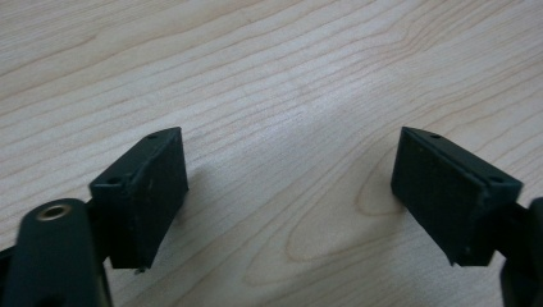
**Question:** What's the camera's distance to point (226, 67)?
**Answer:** about 5 in

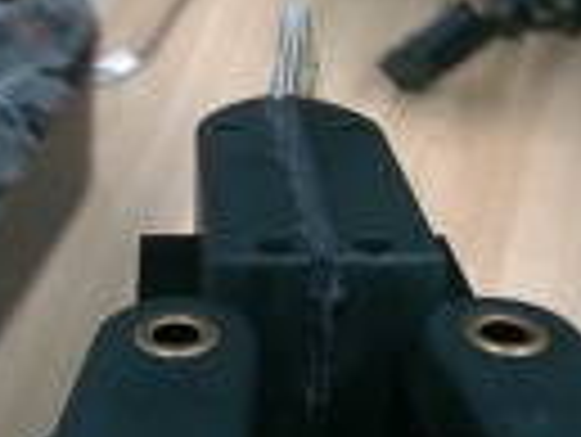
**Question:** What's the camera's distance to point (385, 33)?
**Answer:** about 16 in

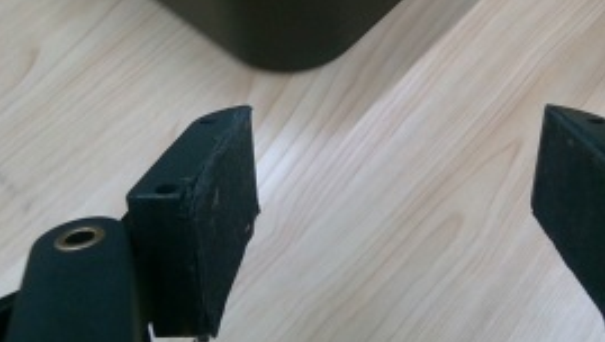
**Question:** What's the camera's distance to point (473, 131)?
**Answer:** about 9 in

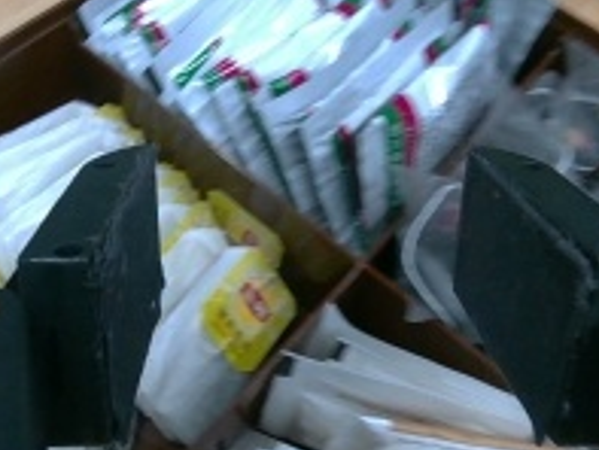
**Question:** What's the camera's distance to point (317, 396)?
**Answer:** about 7 in

